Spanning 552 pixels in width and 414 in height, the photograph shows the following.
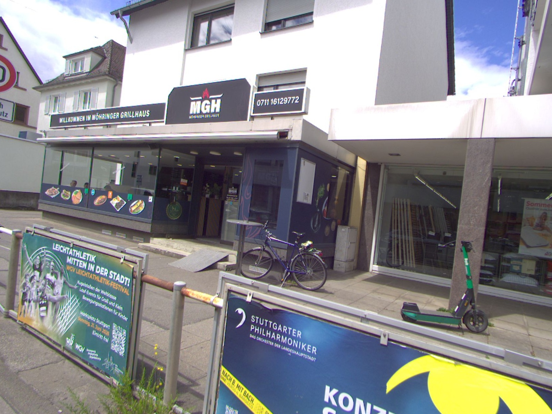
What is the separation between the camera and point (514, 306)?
21.5 ft

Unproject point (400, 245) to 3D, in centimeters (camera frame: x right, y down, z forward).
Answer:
(341, 102, 913)

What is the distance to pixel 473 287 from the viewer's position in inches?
188

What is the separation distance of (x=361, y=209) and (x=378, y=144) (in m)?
2.55

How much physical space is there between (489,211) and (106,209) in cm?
986

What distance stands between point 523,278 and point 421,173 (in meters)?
3.31

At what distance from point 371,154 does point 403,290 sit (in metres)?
3.06

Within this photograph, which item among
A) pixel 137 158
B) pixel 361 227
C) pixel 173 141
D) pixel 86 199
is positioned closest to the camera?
pixel 173 141

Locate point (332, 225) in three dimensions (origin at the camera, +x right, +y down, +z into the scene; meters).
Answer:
(1.42, 0.45, 8.48)

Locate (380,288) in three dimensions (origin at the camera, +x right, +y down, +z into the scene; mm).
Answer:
(2197, 1658, 7028)

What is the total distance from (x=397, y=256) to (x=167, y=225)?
6.36 meters

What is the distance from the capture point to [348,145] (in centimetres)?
723

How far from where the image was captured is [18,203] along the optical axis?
50.1 feet

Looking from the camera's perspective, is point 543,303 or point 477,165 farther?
point 543,303

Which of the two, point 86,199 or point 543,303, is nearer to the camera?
point 543,303

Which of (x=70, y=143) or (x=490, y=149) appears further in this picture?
(x=70, y=143)

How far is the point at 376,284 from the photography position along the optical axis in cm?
743

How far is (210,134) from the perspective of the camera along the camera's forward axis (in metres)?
8.11

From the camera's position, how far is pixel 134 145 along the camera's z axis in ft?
32.5

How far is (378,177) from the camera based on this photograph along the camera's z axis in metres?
8.89

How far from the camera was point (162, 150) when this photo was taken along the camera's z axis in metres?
9.29

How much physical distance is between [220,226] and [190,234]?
53.8 inches

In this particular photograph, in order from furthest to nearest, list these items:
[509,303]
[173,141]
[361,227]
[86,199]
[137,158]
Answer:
[137,158]
[86,199]
[361,227]
[173,141]
[509,303]
